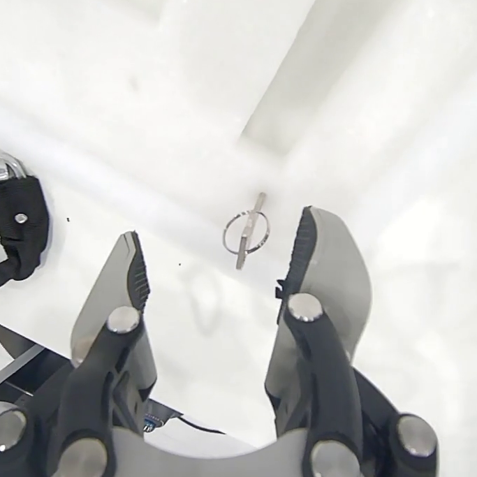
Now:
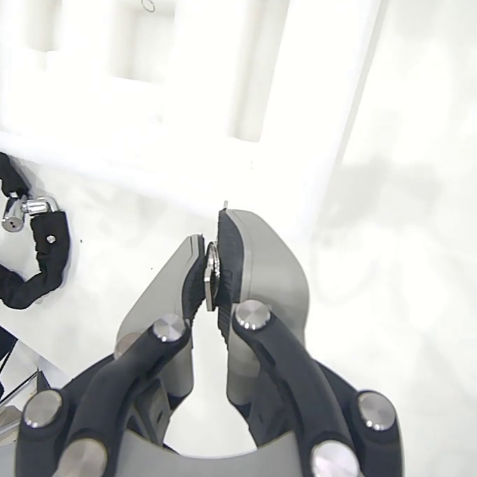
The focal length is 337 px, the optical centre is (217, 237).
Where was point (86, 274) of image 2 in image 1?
[79, 255]
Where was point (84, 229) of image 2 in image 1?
[72, 205]
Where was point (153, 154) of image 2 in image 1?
[234, 149]
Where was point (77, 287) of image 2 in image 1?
[64, 268]
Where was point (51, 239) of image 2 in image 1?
[21, 218]
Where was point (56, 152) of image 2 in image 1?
[37, 113]
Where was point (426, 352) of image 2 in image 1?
out of view
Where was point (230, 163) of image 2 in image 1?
[365, 187]
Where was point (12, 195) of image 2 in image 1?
out of view
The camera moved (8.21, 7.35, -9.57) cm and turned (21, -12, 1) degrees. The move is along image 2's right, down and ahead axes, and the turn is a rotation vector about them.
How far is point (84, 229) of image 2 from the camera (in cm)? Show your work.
Same point in image 1: (72, 205)
Lens distortion: small
Corrected for the turn = (72, 205) rotated by (-21, 12, -1) degrees = (148, 331)
Parallax in y = 331 − 229 = 102 px
Pixels from centre = 331 − 237 = 94 px
Depth = (focal length × move down − pixels from centre × move ahead) / parallax = (337 × 7.35 − 94 × (-9.57)) / 102 = (2476.95 − (-899.58)) / 102 = 3376.53 / 102 = 33.1 cm
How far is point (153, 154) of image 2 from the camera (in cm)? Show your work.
Same point in image 1: (234, 149)
Lens distortion: small
Corrected for the turn = (234, 149) rotated by (-21, 12, -1) degrees = (305, 273)
Parallax in x = 305 − 153 = 152 px
Pixels from centre = 305 − 217 = 88 px
Depth = (focal length × move right − pixels from centre × move ahead) / parallax = (337 × 8.21 − 88 × (-9.57)) / 152 = (2766.77 − (-842.16)) / 152 = 3608.93 / 152 = 23.7 cm
